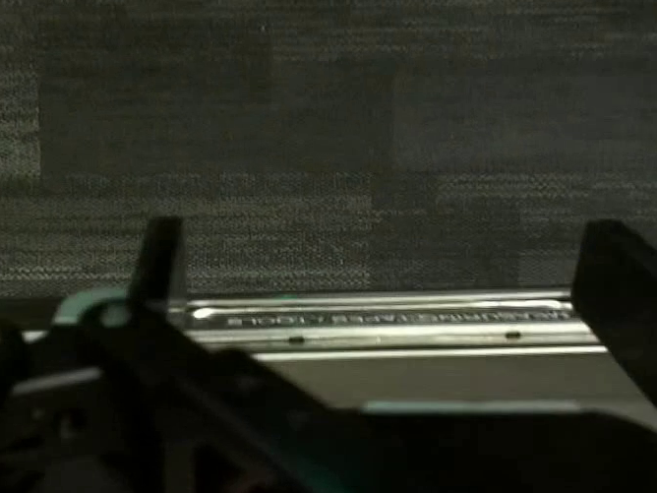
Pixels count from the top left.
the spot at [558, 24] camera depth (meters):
1.195
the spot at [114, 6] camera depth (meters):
1.124
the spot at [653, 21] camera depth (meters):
1.208
